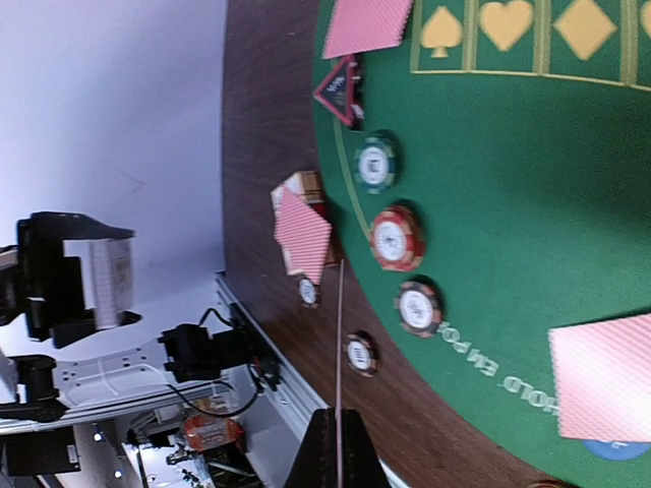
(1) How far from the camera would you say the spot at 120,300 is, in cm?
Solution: about 21.3cm
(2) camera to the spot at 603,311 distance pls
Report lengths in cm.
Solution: about 12.4cm
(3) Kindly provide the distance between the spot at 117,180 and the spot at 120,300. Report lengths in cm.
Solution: about 44.9cm
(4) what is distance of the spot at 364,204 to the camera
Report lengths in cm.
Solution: about 26.6cm
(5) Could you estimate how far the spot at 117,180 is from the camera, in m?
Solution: about 0.554m
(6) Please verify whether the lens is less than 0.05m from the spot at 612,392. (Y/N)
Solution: N
